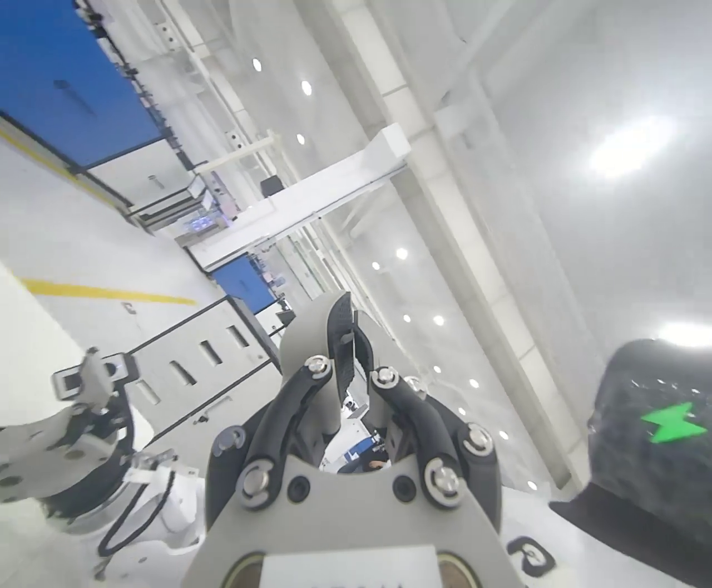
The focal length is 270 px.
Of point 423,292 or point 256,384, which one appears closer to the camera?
point 256,384

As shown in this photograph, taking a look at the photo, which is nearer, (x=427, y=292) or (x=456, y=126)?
(x=456, y=126)

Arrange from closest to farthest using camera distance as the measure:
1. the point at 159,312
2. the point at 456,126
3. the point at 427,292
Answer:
1. the point at 159,312
2. the point at 456,126
3. the point at 427,292

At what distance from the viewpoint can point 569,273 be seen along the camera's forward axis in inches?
99.48

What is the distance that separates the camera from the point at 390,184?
3756 millimetres

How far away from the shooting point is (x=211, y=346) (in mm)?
1110

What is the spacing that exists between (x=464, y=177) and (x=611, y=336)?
2262 mm

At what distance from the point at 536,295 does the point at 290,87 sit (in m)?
4.819

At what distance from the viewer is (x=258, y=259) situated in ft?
16.238

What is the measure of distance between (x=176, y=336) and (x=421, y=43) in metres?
3.473

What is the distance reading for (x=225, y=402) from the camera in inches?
44.45

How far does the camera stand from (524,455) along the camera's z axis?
4422 millimetres

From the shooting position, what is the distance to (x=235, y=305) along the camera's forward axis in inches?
44.82

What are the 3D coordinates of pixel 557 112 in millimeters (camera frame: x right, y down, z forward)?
(1614, -1576, 1926)

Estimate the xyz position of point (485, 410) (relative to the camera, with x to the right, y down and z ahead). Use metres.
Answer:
(2.496, 1.858, 4.691)

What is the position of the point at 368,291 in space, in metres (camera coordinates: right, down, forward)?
(0.352, -0.440, 5.565)

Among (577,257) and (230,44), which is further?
(230,44)

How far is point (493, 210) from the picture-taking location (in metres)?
2.800

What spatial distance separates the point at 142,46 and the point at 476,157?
222.06 inches

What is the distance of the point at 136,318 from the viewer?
177.8 cm

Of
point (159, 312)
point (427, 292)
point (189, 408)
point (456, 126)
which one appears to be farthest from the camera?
point (427, 292)

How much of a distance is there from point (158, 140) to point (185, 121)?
2.602 meters

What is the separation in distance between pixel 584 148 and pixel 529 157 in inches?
16.57
